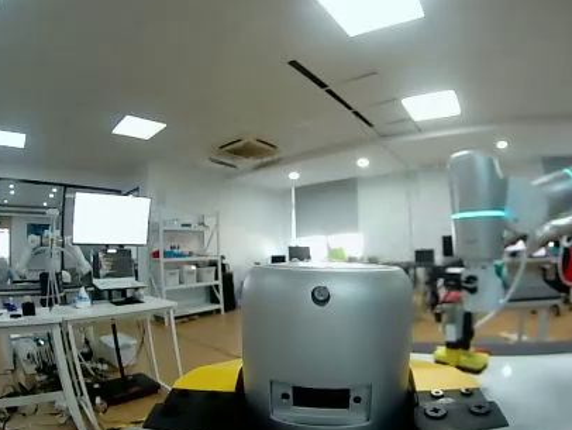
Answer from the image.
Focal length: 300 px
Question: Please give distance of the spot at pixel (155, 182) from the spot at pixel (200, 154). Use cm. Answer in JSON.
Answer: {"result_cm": 91.7}

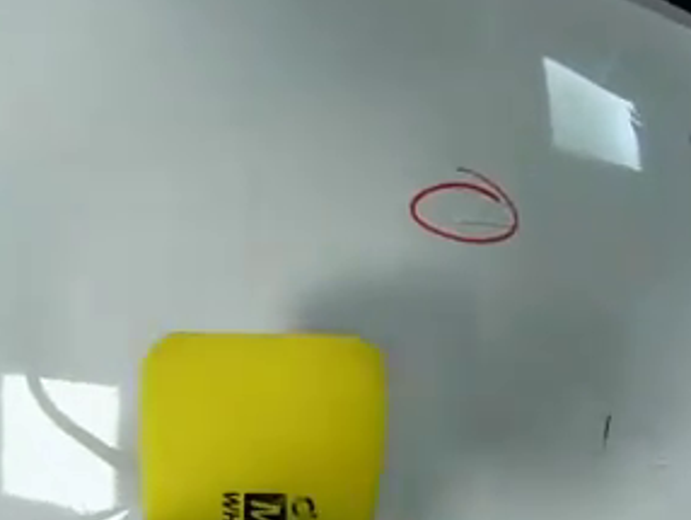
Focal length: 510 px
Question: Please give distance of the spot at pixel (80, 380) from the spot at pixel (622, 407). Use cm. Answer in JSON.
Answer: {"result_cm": 22.6}

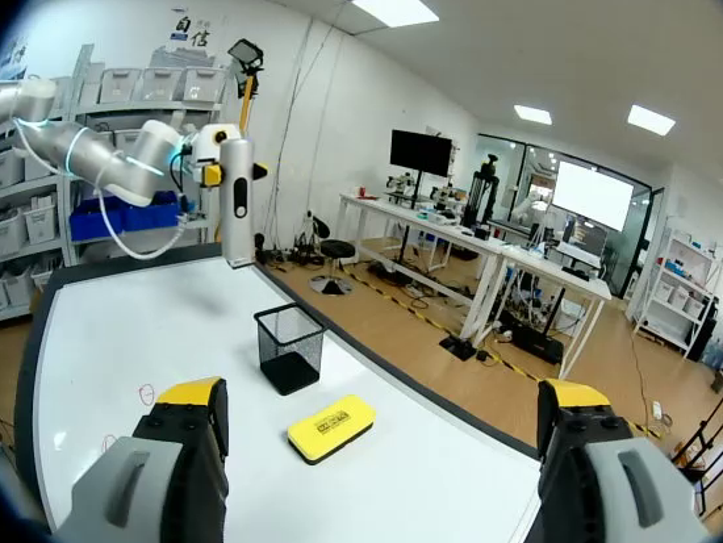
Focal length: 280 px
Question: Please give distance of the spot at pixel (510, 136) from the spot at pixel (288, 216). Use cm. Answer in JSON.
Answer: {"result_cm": 479.3}

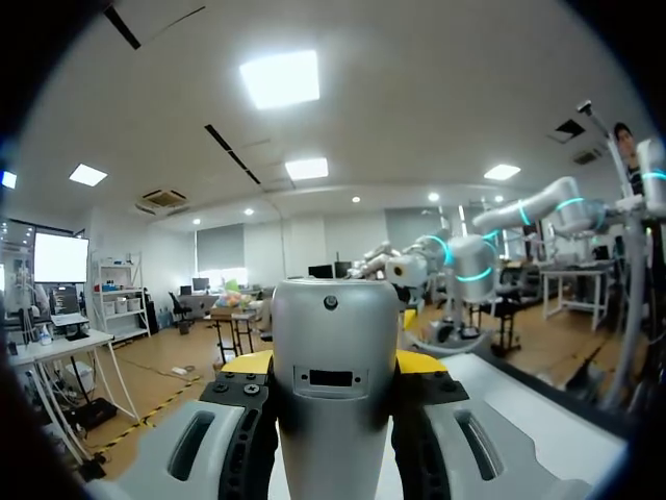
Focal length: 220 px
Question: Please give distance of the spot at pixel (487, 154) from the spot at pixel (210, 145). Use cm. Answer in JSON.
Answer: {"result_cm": 399.9}

